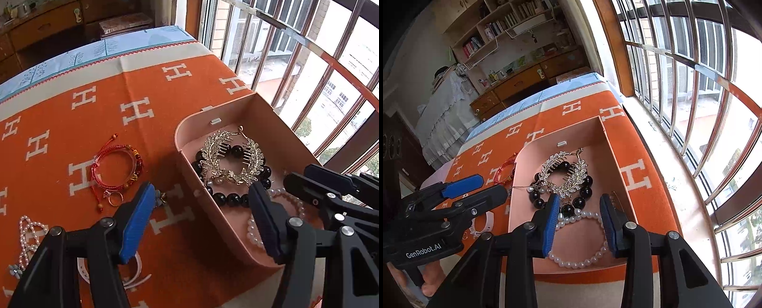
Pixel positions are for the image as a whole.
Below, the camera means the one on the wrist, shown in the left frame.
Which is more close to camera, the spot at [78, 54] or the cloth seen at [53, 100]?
cloth seen at [53, 100]
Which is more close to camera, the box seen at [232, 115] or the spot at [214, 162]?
spot at [214, 162]
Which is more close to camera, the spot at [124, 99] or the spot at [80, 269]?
spot at [80, 269]
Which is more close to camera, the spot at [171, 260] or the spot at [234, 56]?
spot at [171, 260]
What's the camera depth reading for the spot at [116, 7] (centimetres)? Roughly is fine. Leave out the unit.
78
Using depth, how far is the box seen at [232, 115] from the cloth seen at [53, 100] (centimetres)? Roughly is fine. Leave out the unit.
32
